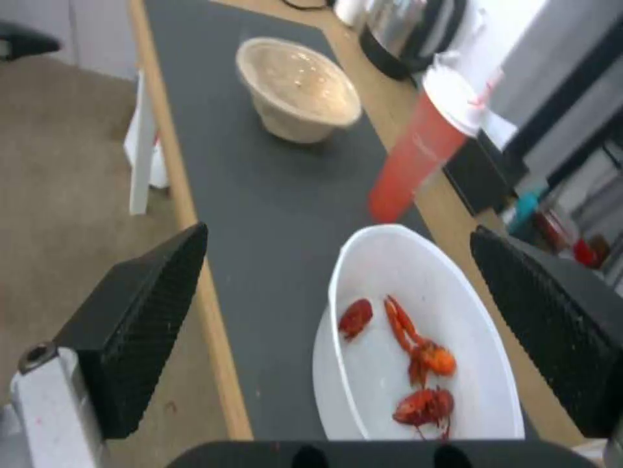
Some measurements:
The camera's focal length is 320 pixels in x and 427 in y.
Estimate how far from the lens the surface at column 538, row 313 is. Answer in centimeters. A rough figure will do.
It's about 9 cm away.
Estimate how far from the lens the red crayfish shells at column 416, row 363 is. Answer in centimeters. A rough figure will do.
It's about 41 cm away.
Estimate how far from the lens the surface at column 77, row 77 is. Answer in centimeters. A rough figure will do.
It's about 137 cm away.
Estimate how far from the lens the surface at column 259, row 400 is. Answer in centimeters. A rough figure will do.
It's about 32 cm away.
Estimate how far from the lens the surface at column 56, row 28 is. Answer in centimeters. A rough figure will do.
It's about 127 cm away.
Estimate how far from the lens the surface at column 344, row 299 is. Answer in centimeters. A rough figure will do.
It's about 41 cm away.
